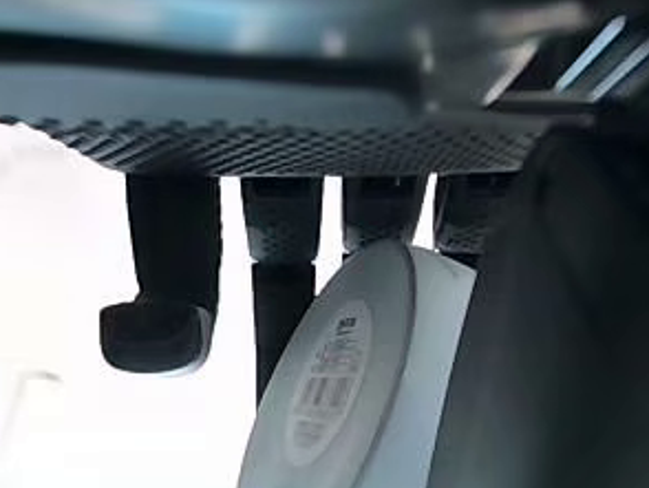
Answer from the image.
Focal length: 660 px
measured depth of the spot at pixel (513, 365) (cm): 5.7
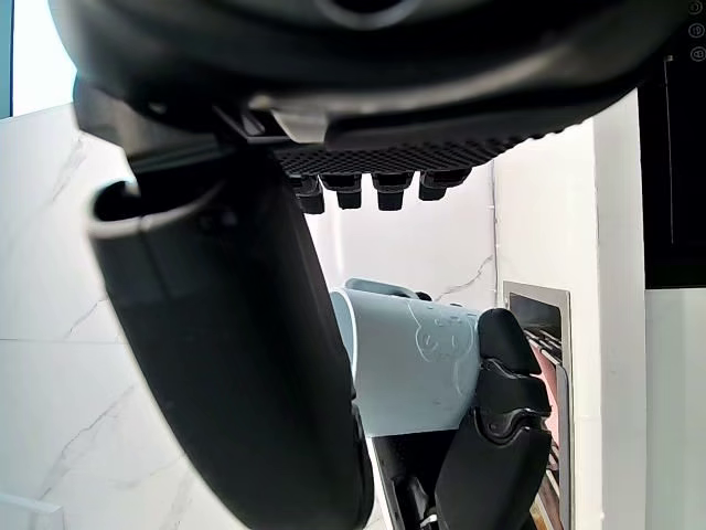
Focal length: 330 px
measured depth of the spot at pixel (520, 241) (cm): 65.0
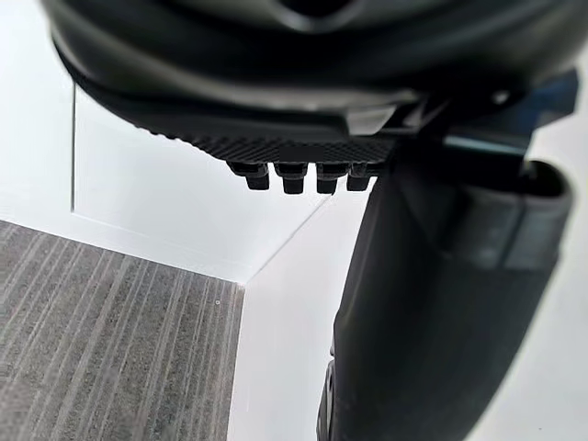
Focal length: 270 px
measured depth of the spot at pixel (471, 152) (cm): 4.7
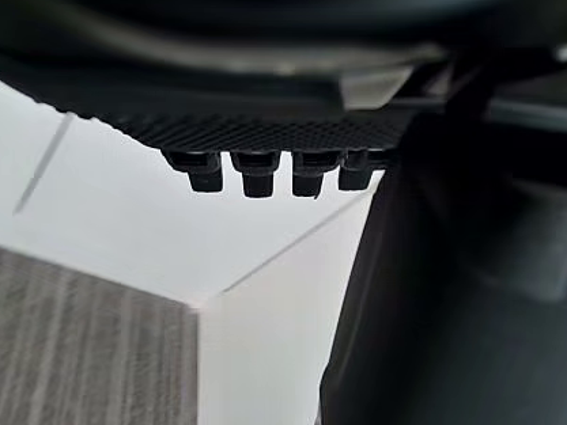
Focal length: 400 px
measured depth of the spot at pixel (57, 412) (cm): 58.9
